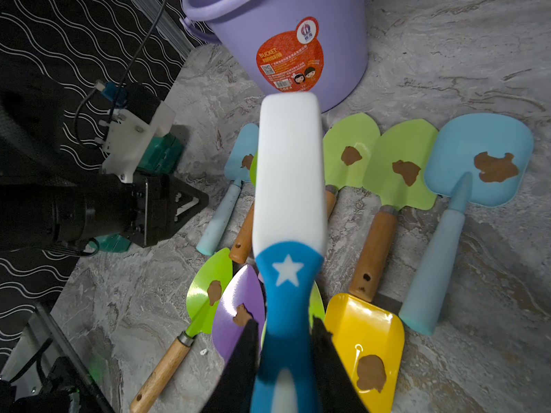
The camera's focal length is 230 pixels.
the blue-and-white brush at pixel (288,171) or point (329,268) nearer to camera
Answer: The blue-and-white brush at pixel (288,171) is closer.
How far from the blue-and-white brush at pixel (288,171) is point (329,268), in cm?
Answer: About 18.2cm apart.
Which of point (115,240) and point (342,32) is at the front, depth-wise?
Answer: Point (342,32), it seems.
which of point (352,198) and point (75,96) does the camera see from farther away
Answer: I think point (75,96).
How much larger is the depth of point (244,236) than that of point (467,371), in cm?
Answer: Estimated 12.6cm.
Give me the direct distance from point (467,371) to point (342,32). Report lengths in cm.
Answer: Close to 31.1cm.
